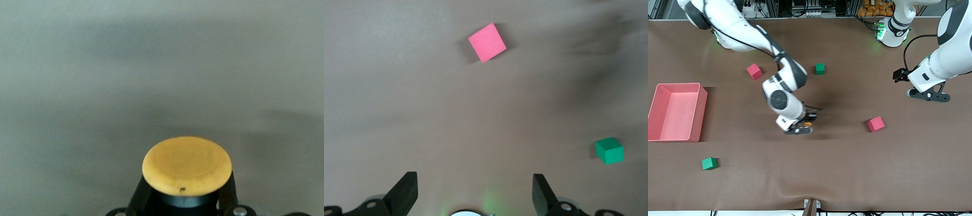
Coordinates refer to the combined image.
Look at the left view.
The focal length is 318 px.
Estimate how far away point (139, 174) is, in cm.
26.5
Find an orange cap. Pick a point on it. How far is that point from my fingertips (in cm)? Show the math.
Where the fingertips would meet: pixel (188, 187), depth ≈ 16.4 cm
Orange cap: pixel (186, 165), depth ≈ 14.0 cm
Ahead = object depth - fingertip depth = 14.0 - 16.4 = -2.4 cm
Right of the fingertips ≈ 0.1 cm
Down from the fingertips ≈ -1.8 cm
Straight-line distance = √(ahead² + right² + down²) = √((-2.4)² + 0.1² + (-1.8)²) = 3.0 cm
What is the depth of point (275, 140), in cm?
23.1
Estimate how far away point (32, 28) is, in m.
0.27
